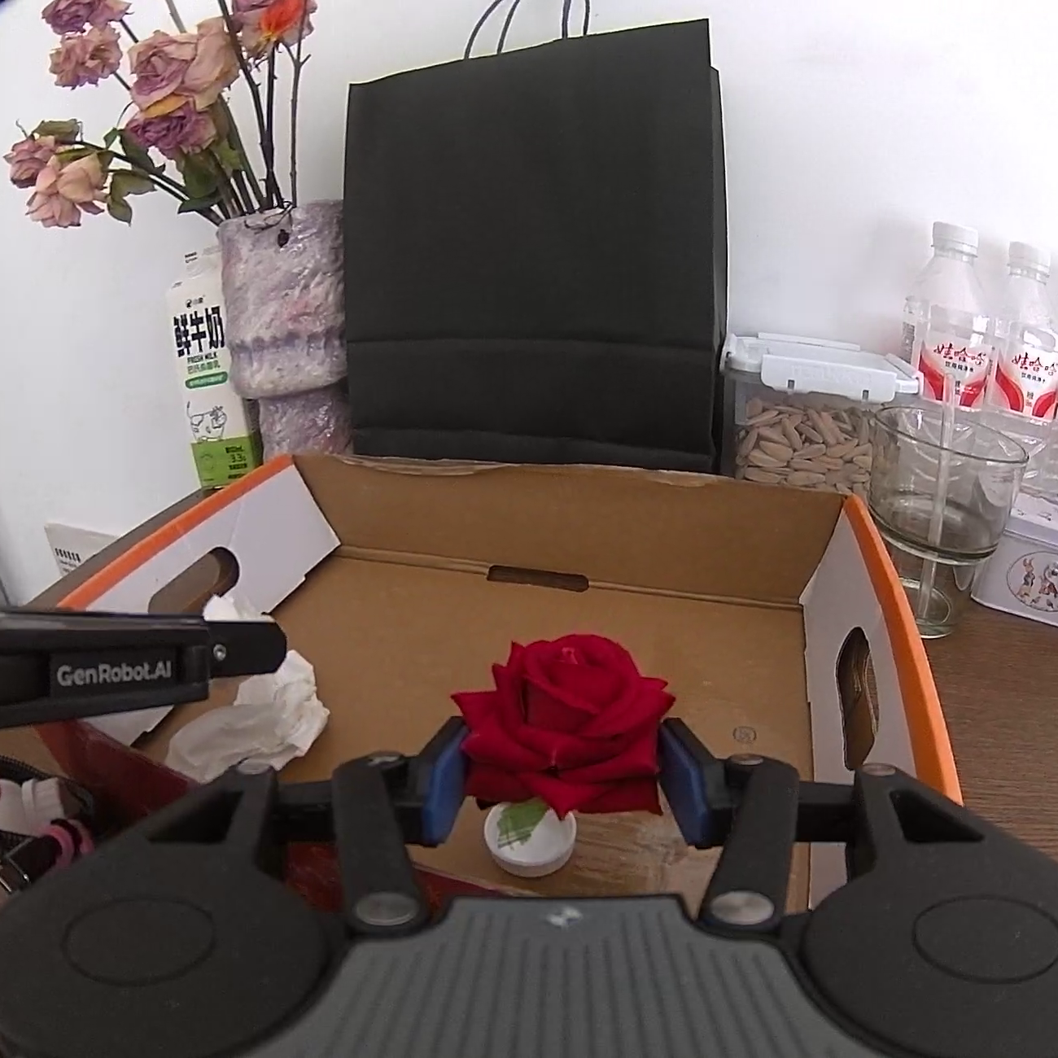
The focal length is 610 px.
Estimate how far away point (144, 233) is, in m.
0.492
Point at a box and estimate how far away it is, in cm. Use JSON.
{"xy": [566, 522], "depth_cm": 31.7}
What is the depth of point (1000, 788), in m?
0.194
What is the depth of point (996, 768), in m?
0.203
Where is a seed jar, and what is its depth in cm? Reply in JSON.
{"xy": [806, 424], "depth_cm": 31.5}
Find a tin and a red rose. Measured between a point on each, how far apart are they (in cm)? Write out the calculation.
Tin: at (1050, 570), depth ≈ 27.5 cm
Red rose: at (561, 717), depth ≈ 12.3 cm
Offset across the image ≈ 28.9 cm
Depth offset = 27.5 - 12.3 = 15.2 cm
Straight-line distance = √(offset across the image² + depth offset²) = √(28.9² + 15.2²) = 32.7 cm
